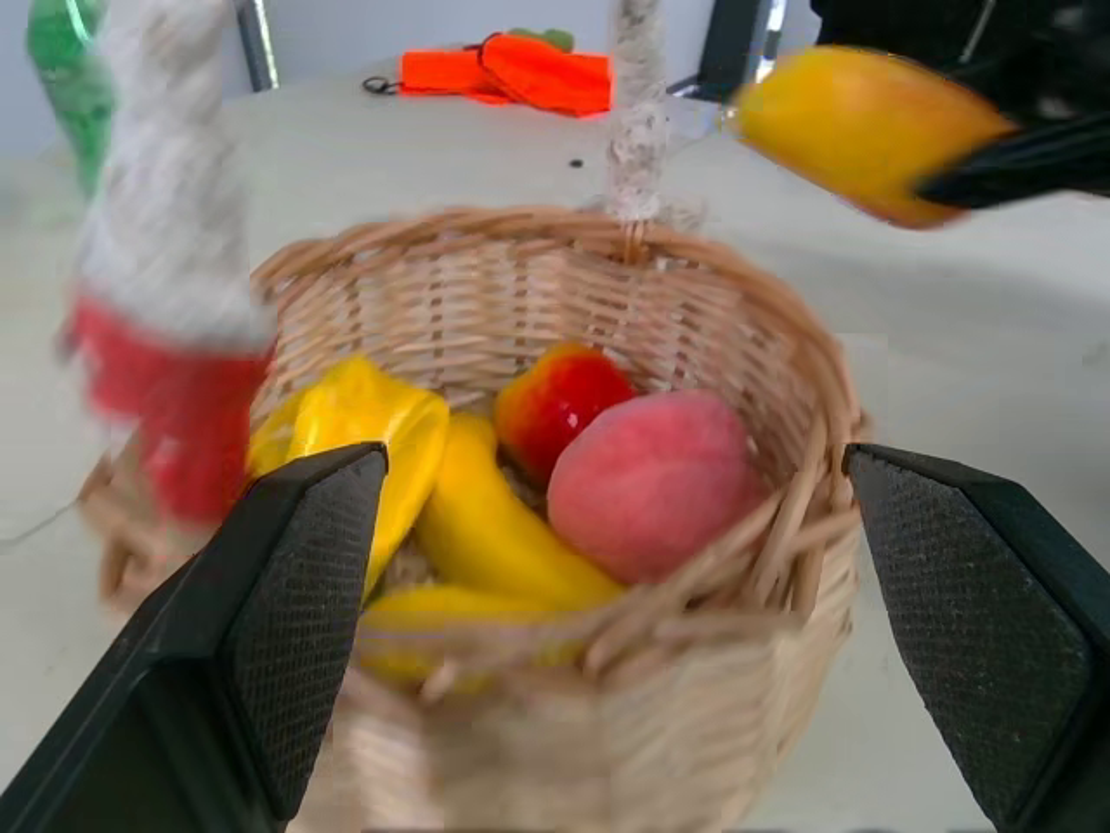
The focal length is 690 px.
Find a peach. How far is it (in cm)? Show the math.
Location: (652, 479)
Edges: (569, 542), (737, 417)
Size in the image = √((737 - 569)² + (542 - 417)²) = 209 px
True size ≈ 6.3 cm
Distance = focal length · true size / size in the image = 690 · 6.3 / 209 = 20.8 cm
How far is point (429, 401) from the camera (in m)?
0.240
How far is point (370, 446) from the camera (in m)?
0.103
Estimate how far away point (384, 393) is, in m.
0.232
